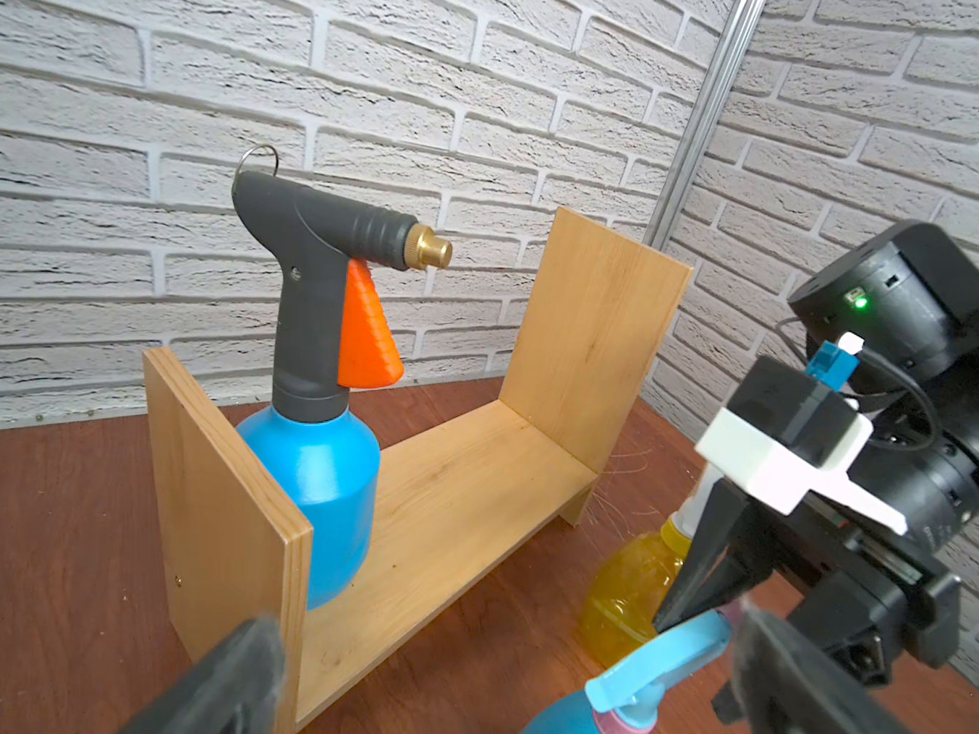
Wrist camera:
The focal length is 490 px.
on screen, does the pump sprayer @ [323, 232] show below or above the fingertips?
above
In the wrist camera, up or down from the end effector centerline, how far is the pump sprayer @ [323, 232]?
33mm up
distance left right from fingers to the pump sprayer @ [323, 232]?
90mm left
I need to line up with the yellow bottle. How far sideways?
103mm right
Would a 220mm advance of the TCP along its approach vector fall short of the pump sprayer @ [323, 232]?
no
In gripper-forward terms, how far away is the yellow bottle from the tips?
222mm
